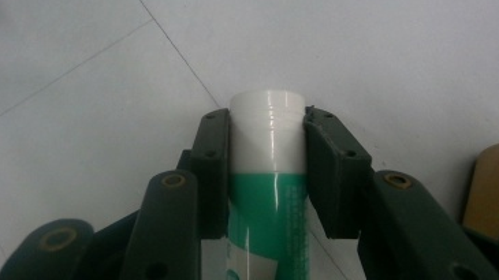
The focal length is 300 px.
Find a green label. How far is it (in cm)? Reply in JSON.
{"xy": [267, 221], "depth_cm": 7.5}
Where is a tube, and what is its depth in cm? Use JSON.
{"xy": [267, 253], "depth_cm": 7.3}
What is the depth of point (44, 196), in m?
0.11
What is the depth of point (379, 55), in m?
0.12
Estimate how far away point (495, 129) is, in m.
0.11
